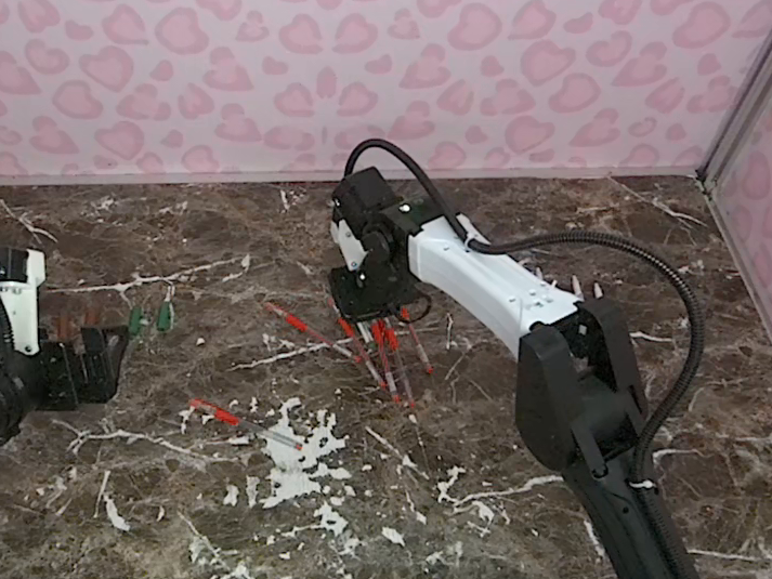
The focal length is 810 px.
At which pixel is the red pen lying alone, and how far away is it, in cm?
(198, 403), 99.0 cm
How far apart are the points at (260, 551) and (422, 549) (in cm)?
17.6
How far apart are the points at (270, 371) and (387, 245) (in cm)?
28.5
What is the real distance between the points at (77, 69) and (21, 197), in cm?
22.6
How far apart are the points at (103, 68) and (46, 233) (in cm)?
25.1
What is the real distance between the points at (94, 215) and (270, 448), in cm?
45.5
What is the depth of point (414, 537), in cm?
88.5
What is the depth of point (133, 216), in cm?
119.0
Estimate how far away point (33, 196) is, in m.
1.223
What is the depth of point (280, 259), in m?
1.137
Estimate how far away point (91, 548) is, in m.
0.879
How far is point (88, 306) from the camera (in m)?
1.090
